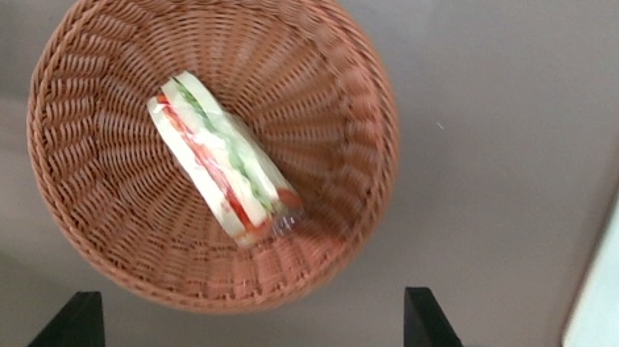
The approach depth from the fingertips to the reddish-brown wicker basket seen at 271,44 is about 0.279 m.
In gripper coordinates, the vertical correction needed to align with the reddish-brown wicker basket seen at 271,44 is 0.063 m up.
